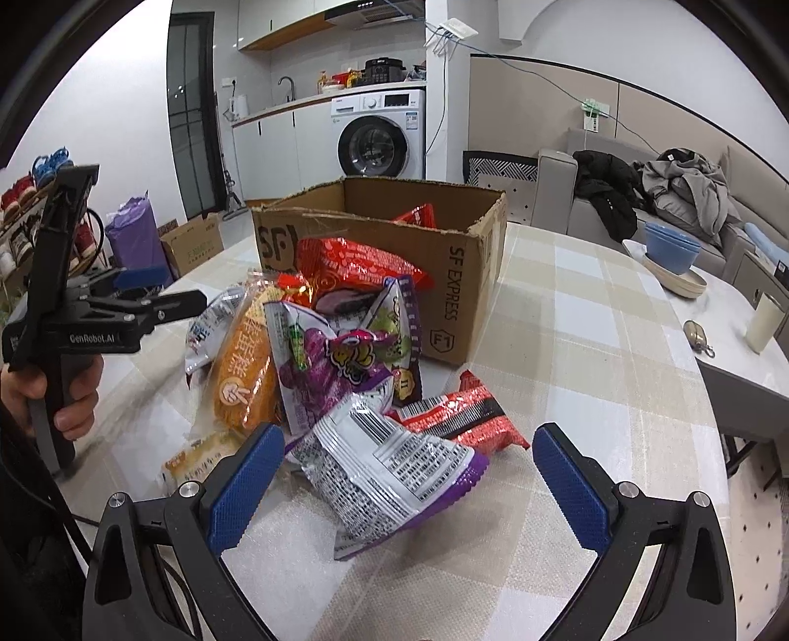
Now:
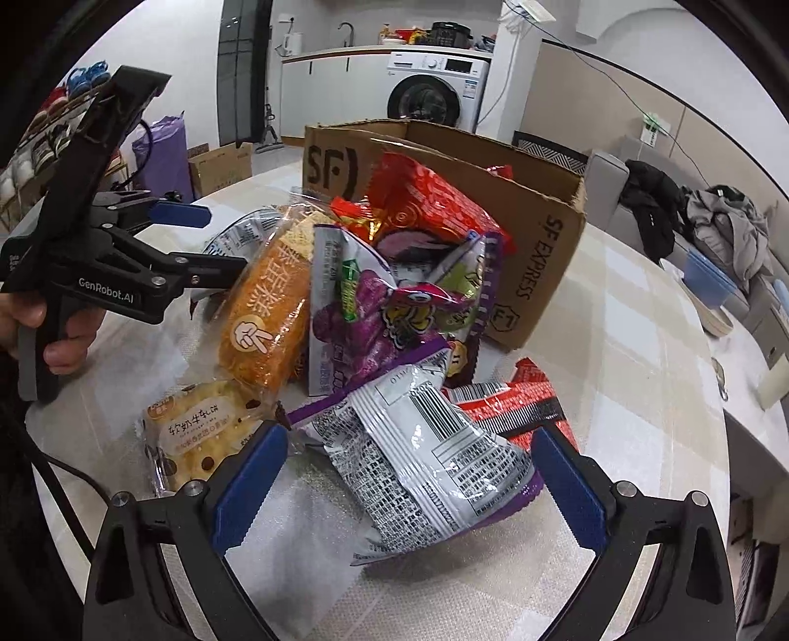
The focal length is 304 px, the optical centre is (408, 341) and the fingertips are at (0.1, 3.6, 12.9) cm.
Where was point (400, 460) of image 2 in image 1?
[349, 464]
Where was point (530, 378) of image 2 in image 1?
[469, 386]
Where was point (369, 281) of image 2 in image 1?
[313, 336]
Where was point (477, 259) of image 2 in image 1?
[393, 300]
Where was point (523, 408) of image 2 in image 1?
[461, 412]
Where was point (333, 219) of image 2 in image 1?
[281, 291]
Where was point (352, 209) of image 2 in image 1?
[293, 281]
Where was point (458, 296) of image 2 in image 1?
[383, 334]
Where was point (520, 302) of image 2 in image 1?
[450, 324]
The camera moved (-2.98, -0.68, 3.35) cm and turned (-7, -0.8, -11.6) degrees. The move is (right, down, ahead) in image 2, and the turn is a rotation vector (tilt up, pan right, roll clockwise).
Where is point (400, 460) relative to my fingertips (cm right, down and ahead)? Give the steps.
Same point in image 1: (349, 464)
Lens distortion: too large to triangulate
Depth by eye ≈ 9.5 cm
Right of the camera ≈ -0.2 cm
Down from the camera ≈ 4.0 cm
Offset = (right, down, depth) − fingertips = (-0.2, 4.0, 9.5) − (0.1, 3.6, 12.9) = (-0.3, 0.4, -3.4) cm
If I closed now, would that point be between the fingertips? maybe
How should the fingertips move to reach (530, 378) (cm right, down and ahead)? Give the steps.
Same point in image 1: (469, 386)
Lens distortion: too large to triangulate
Depth by eye ≈ 15.7 cm
Right of the camera ≈ 6.7 cm
Down from the camera ≈ 2.0 cm
Offset = (right, down, depth) − fingertips = (6.7, 2.0, 15.7) − (0.1, 3.6, 12.9) = (6.6, -1.6, 2.8) cm
If I closed now, would that point be between the fingertips? no
